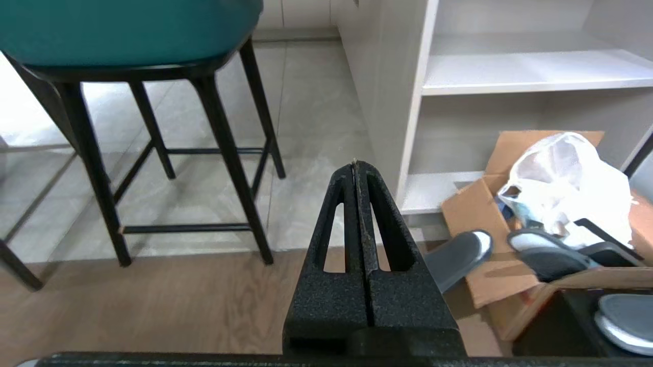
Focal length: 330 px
Point (x=541, y=280) lies at roughly 58 cm from the camera.
Measured from the camera, point (x=61, y=165) is 123 cm away.
The estimated depth of point (x=154, y=52) from the camera is 51 cm.
From the lens, point (x=54, y=41) is about 49 cm away.
Of point (x=477, y=126) and point (x=219, y=250), the one in front from the camera's view is point (x=219, y=250).
